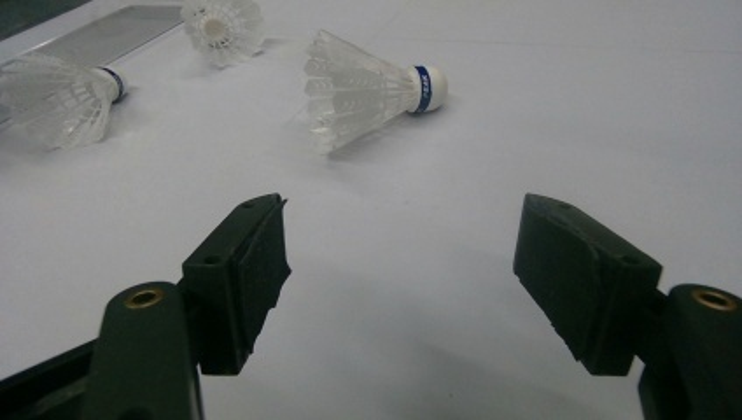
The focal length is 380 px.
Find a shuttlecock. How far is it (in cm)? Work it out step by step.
Position in the image: (58, 95)
Opposite edges: (49, 143), (67, 61)
Size in the image = √((67 − 49)² + (143 − 61)²) = 84 px
True size ≈ 5.9 cm
Distance = focal length × true size ÷ size in the image = 380 × 5.9 ÷ 84 = 26.7 cm
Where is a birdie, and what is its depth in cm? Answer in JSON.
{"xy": [361, 91], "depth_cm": 18.3}
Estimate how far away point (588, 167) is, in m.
0.178
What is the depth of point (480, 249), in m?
0.153
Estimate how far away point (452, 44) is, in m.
0.287
